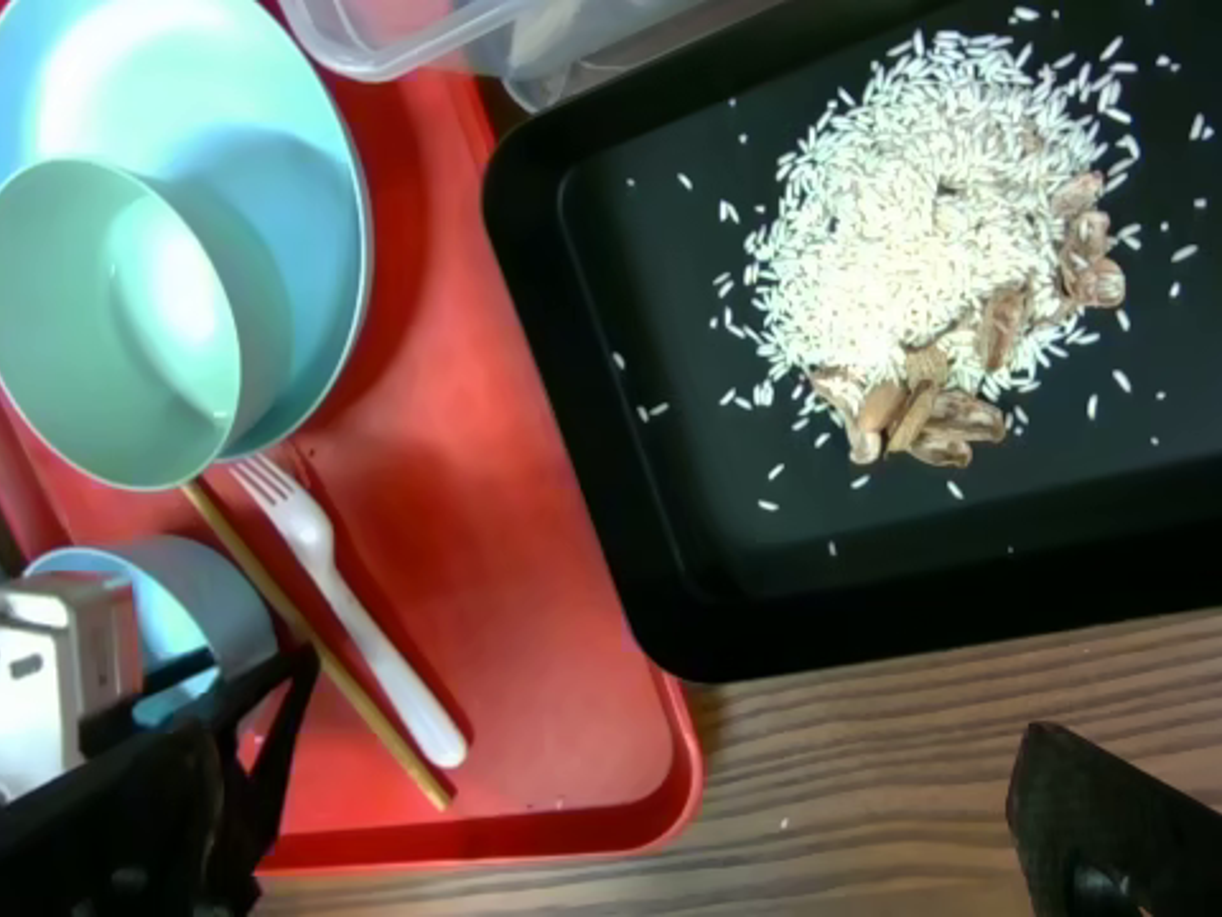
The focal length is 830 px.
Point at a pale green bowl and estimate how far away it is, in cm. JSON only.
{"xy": [103, 317], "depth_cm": 34.0}
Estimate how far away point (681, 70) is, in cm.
23.1
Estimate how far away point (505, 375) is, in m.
0.31
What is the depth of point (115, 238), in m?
0.33
